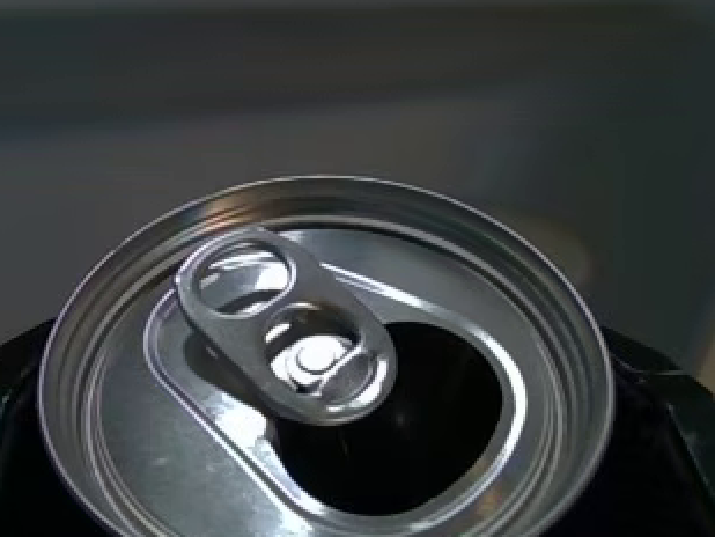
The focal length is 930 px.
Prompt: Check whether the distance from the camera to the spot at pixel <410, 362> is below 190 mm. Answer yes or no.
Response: yes

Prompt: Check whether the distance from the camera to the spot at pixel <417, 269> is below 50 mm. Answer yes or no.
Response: no

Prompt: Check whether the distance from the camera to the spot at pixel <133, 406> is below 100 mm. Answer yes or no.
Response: yes

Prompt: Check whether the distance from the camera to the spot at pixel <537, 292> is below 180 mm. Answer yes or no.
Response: yes

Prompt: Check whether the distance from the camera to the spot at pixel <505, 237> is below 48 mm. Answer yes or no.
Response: no

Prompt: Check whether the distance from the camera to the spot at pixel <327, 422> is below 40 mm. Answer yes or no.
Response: no

